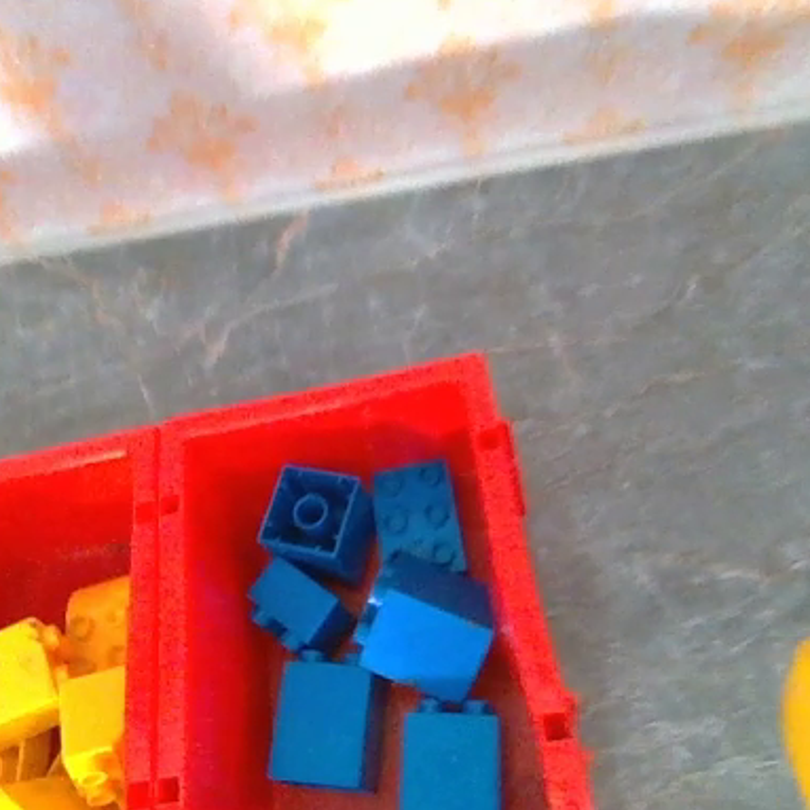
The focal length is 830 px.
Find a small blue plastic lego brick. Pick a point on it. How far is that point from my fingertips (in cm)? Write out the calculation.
Where the fingertips would meet: at (386, 678), depth ≈ 9.3 cm
Small blue plastic lego brick: at (451, 749), depth ≈ 26.6 cm
Ahead = object depth - fingertip depth = 26.6 - 9.3 = 17.3 cm
Right of the fingertips ≈ 2.2 cm
Down from the fingertips ≈ 8.9 cm
Distance = √(ahead² + right² + down²) = √(17.3² + 2.2² + 8.9²) = 19.6 cm
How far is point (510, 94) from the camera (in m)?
0.430
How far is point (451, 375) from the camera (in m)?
0.286
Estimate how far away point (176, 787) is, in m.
0.239
